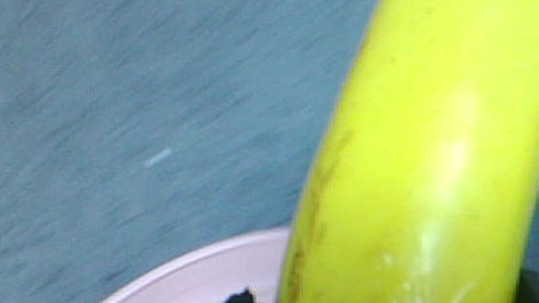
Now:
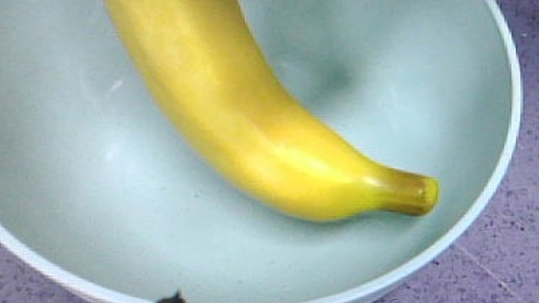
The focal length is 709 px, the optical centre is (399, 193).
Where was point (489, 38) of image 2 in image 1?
out of view
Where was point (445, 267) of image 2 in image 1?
out of view
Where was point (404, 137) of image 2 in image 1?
out of view
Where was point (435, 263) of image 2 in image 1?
out of view
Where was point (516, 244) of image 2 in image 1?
out of view
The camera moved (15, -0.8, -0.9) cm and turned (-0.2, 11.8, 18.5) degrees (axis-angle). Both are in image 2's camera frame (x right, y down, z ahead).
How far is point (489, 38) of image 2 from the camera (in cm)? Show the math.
In image 1: out of view, so can't triangulate
Depth by eye ≈ 27.6 cm
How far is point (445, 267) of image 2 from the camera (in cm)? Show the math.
In image 1: out of view, so can't triangulate
Depth by eye ≈ 32.2 cm
